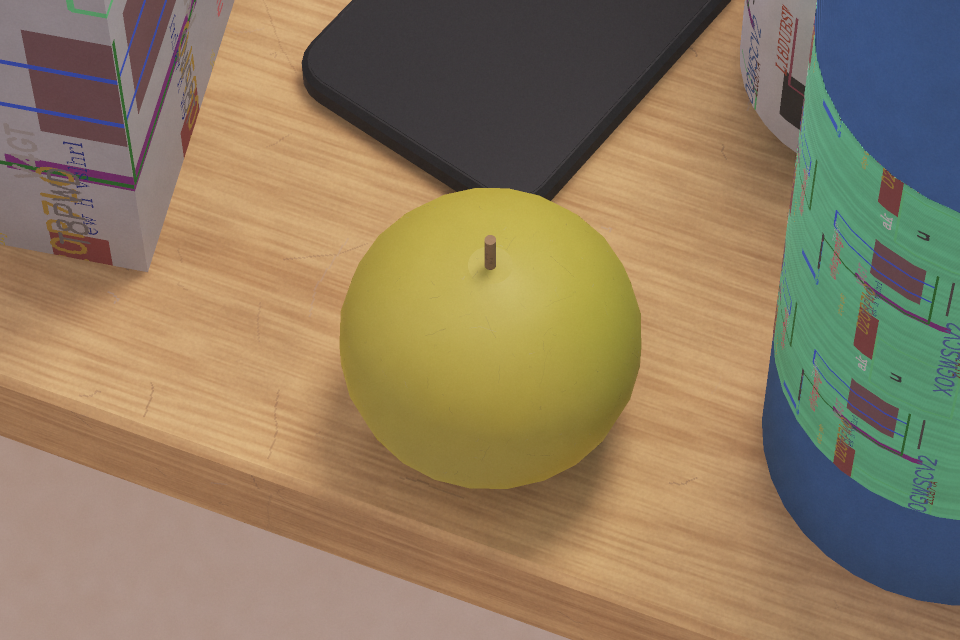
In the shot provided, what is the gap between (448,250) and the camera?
759 millimetres

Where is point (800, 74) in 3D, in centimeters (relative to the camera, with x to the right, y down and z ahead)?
(7.4, -5.7, 81.2)

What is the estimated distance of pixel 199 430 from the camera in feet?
2.646

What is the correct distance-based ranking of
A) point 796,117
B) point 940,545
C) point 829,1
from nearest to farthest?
point 829,1 < point 940,545 < point 796,117

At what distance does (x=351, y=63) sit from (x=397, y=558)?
0.124 metres

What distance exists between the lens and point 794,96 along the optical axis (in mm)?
820

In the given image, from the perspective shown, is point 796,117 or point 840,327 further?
point 796,117

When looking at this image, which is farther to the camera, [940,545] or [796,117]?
[796,117]

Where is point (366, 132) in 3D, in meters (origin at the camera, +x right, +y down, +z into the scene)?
(-0.027, -0.045, 0.846)

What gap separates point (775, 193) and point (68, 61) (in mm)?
180

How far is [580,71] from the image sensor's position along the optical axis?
33.36 inches

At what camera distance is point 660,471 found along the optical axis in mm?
800

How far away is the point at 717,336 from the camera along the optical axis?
0.819 m

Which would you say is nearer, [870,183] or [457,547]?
[870,183]

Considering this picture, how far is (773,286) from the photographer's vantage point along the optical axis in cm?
82.6

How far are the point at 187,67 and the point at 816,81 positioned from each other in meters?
0.205

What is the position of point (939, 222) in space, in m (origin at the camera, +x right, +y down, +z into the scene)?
(0.086, -0.018, 0.658)

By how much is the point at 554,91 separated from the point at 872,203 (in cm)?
18.7

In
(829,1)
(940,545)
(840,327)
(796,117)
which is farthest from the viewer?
(796,117)

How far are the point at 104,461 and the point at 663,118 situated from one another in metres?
0.157

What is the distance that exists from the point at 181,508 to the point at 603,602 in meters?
0.873

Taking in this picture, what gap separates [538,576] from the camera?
78.9 centimetres

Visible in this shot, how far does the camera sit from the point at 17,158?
0.797 meters
